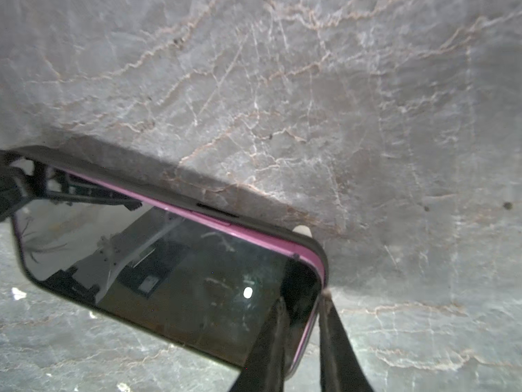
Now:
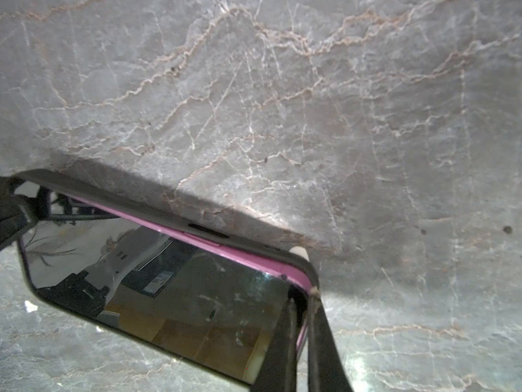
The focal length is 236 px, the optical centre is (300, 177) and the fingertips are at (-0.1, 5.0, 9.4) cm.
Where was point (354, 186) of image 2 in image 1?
[359, 163]
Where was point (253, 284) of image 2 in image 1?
[264, 264]
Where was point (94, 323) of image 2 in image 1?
[89, 309]
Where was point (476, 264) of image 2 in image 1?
[477, 240]
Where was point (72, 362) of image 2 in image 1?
[63, 351]
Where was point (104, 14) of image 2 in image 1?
out of view
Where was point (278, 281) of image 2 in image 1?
[290, 260]
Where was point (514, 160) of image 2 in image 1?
[516, 137]
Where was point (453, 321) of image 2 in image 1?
[453, 297]
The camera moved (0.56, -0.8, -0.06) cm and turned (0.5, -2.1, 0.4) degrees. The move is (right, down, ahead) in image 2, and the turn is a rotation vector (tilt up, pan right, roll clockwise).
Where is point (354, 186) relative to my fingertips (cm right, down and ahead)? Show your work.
In image 1: (359, 163)
Lens distortion: small, but non-square pixels can throw off triangulation
Depth ≈ 9.4 cm
Right of the camera = (x - centre x) * depth / focal length = (354 - 300) * 9.4 / 236 = 2.2 cm
Down from the camera = (y - centre y) * depth / focal length = (186 - 177) * 9.4 / 236 = 0.4 cm
Offset = (right, down, depth) - fingertips = (2.2, 0.4, 9.4) - (-0.1, 5.0, 9.4) = (2.3, -4.6, 0.0) cm
Would the fingertips close on that exact spot? no
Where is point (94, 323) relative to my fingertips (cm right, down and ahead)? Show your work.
In image 1: (89, 309)
Lens distortion: small
Without the rotation = (89, 309) rotated by (-0.5, 2.1, -0.4) degrees = (104, 309)
Disparity in y = 309 - 323 = -14 px
Pixels from centre = 309 - 177 = 132 px
Depth = (focal length * move down - pixels from centre * move ahead) / disparity = (236 * (-0.8) - 132 * (-0.06)) / (-14) = (-188.8 - (-7.92)) / (-14) = -180.88 / (-14) = 12.9 cm
Right of the camera ≈ -11.4 cm
Down from the camera ≈ 7.5 cm
Offset = (right, down, depth) - fingertips = (-11.4, 7.5, 12.9) - (-0.1, 5.0, 9.4) = (-11.3, 2.5, 3.5) cm
Would the fingertips close on that exact spot? no
